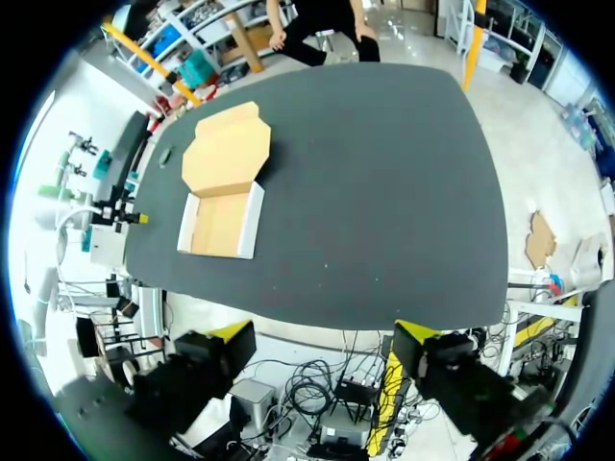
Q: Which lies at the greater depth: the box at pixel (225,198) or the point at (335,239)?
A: The box at pixel (225,198).
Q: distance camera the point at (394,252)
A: 31.4 centimetres.
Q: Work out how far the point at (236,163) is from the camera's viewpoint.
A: 35.1 centimetres.
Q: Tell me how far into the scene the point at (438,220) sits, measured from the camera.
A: 30.3 centimetres.
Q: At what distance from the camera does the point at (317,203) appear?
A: 35.8 centimetres.
